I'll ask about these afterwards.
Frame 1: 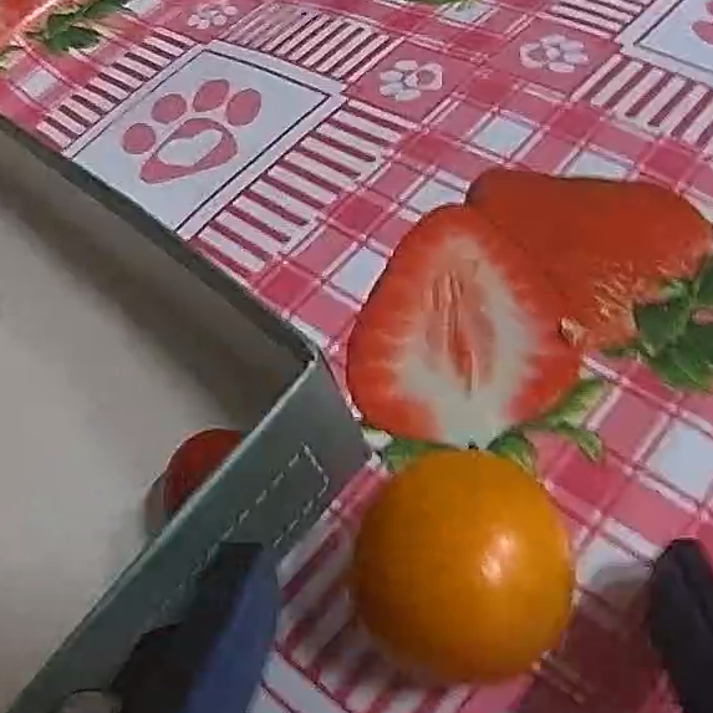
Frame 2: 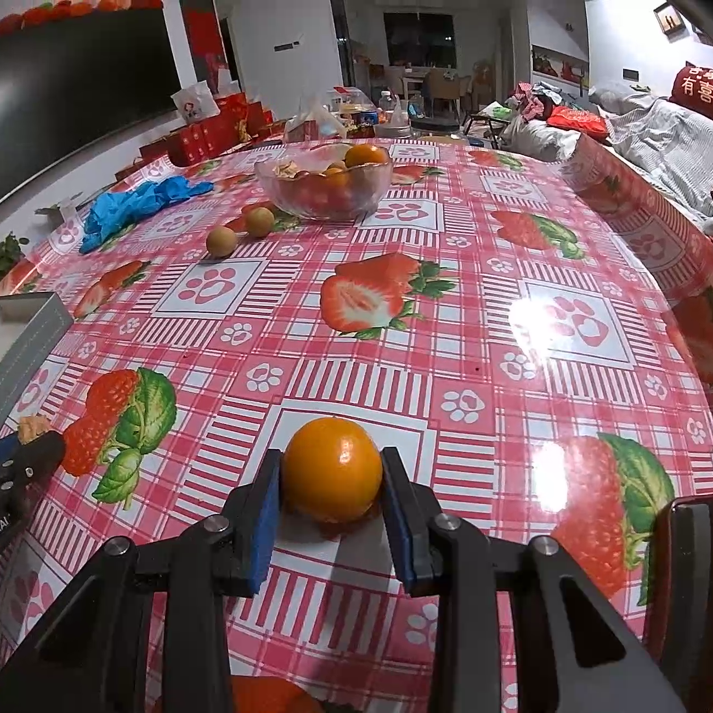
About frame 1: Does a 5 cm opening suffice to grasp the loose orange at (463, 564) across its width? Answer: Yes
